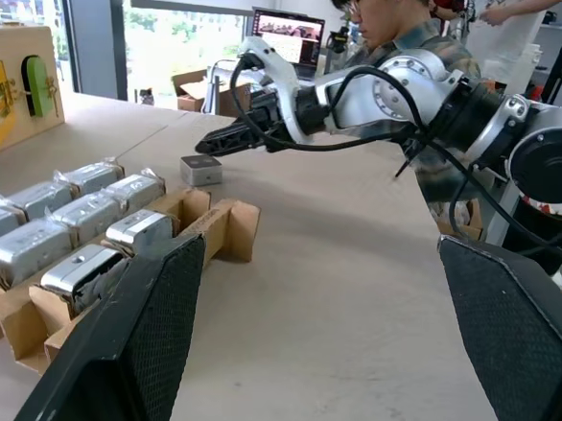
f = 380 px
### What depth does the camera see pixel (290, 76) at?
Roughly 0.370 metres.

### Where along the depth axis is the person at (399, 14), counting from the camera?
Roughly 0.942 metres.

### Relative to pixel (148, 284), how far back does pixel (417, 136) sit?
Roughly 0.272 metres.

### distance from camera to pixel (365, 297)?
Roughly 0.289 metres.

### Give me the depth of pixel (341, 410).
Roughly 0.204 metres.

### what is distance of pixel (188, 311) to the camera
Roughly 0.088 metres.

